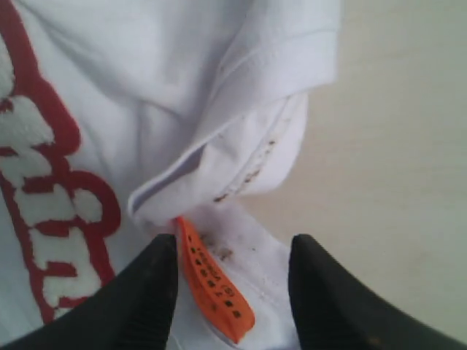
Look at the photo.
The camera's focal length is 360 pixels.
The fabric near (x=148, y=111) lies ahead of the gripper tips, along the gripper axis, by 5 centimeters.
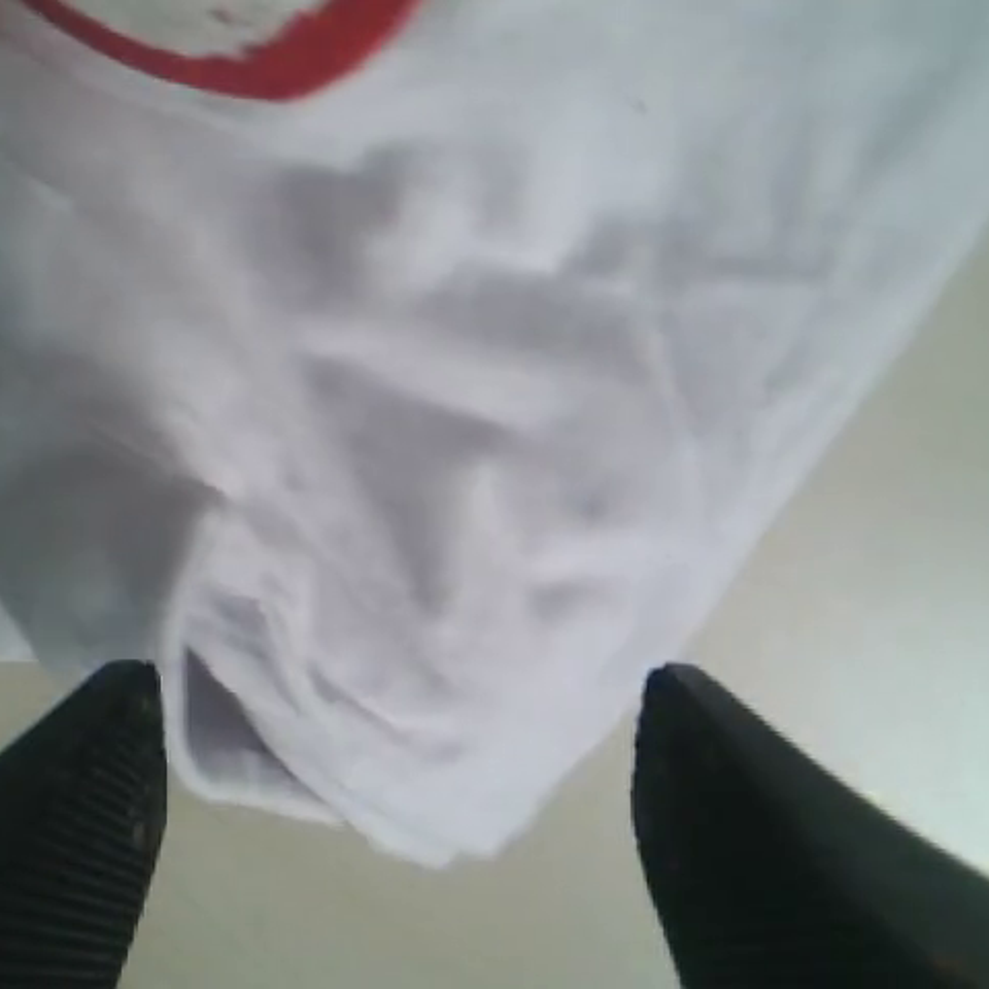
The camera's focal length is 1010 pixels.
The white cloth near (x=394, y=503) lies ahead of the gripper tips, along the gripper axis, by 8 centimeters.
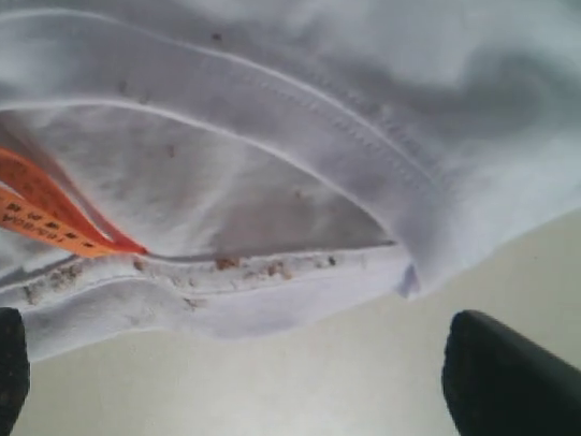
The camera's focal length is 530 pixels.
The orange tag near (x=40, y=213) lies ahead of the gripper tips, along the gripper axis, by 1 centimeter.
